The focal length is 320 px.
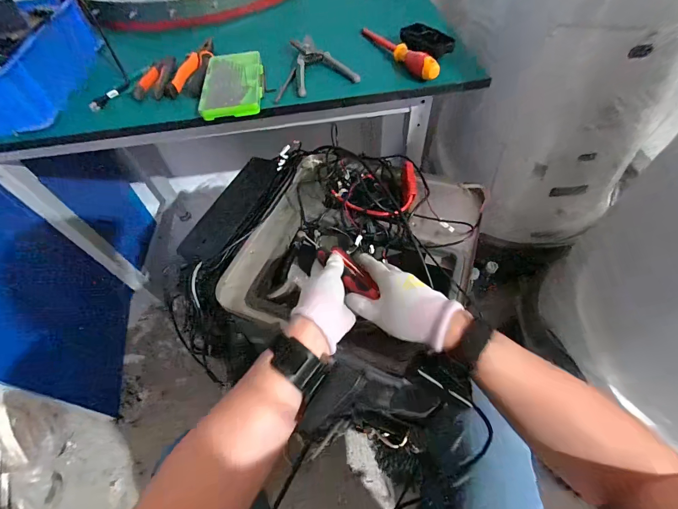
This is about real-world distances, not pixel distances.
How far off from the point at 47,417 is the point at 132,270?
454 mm

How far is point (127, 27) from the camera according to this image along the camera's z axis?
66.9 cm

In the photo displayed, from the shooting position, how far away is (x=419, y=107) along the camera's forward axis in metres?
0.625

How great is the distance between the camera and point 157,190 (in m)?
1.330

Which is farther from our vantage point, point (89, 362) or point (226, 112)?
point (89, 362)

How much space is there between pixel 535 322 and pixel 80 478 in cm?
127.2

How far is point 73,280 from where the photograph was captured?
91.5 centimetres

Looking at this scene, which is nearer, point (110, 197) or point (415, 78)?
point (415, 78)

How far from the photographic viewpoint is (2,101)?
513 millimetres

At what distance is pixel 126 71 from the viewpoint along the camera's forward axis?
63.4 centimetres

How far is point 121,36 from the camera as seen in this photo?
653 millimetres

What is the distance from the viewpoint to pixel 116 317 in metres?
1.019

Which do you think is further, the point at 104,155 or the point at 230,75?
the point at 104,155

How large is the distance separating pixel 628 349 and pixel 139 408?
1327 mm

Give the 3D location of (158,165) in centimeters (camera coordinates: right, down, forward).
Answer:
(-72.7, -35.6, 128.8)

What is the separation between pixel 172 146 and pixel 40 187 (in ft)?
2.054

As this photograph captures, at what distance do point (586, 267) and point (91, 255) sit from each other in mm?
1249

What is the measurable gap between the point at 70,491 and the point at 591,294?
4.534ft

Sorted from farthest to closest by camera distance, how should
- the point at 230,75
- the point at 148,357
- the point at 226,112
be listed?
the point at 148,357
the point at 230,75
the point at 226,112

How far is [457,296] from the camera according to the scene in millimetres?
468

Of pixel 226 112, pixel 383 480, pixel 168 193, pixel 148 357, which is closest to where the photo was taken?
pixel 226 112

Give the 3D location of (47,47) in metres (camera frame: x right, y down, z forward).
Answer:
(-0.486, -0.346, 0.534)

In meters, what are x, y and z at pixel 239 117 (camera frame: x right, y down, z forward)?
(-0.165, -0.226, 0.529)
